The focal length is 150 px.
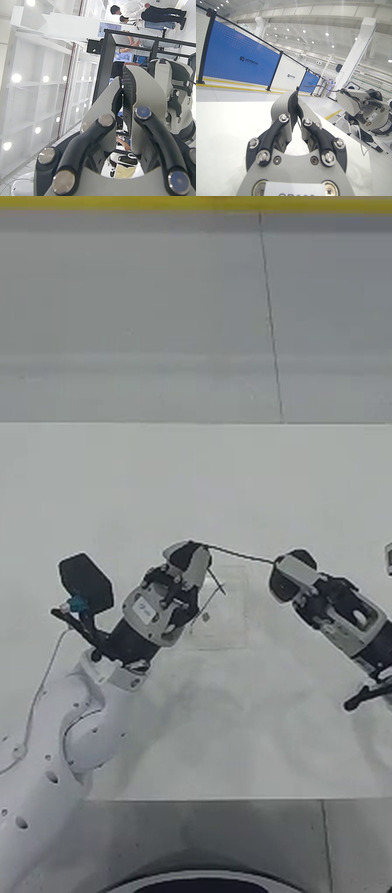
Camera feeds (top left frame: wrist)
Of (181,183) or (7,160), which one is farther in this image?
(7,160)

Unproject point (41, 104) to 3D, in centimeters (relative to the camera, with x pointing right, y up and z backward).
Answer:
(-215.9, -17.2, -663.3)

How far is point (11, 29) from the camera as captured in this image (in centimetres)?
443.8

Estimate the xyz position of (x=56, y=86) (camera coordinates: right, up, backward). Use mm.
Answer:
(-1750, 562, -7133)

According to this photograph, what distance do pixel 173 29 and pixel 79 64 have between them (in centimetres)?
475.6

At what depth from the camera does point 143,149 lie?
0.102 metres

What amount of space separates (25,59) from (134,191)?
19.305ft

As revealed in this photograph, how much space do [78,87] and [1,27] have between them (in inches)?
166.94

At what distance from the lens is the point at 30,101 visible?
20.408 ft

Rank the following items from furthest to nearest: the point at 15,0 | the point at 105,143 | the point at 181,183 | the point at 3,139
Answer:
the point at 3,139 > the point at 15,0 > the point at 105,143 > the point at 181,183

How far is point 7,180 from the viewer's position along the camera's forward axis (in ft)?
19.180

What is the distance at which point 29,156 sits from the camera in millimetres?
6717

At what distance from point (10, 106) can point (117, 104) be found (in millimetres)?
5835

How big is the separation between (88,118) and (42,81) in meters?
6.480

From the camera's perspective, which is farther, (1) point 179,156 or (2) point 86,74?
(2) point 86,74

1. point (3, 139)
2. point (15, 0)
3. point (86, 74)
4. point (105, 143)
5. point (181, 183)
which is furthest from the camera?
point (86, 74)

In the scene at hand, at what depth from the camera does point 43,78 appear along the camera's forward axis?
243.89 inches

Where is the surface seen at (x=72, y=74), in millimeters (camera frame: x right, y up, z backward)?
(-1173, 1130, -7513)

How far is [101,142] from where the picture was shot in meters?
0.095

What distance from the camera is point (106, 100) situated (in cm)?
11.5

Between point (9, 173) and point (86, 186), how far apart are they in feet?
22.580

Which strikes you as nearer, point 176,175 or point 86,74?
point 176,175

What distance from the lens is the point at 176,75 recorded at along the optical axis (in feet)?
0.782
